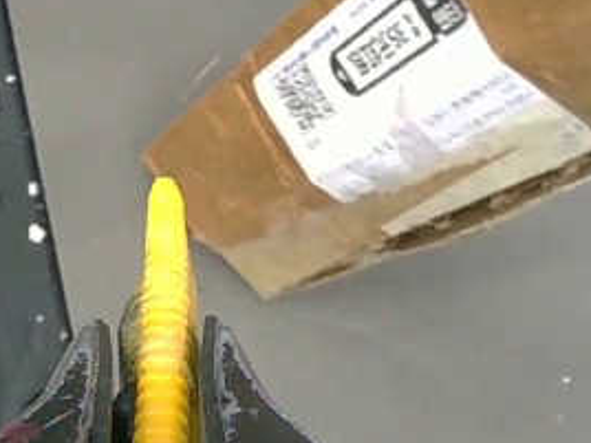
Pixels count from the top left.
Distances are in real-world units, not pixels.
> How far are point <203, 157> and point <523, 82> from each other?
The direct distance between point <203, 157> and point <523, 82> works out to 5.0 inches.
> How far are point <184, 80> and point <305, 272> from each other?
The direct distance between point <184, 80> and point <305, 272> works out to 4.0 inches.
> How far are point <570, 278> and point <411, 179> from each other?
The direct distance between point <570, 278> and point <411, 179> works out to 7.0 inches.
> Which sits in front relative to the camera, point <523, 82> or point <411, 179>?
Point <523, 82> and point <411, 179> differ in depth, and the closer of them is point <523, 82>.
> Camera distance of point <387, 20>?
The photo places point <387, 20> at a depth of 7.9 inches.
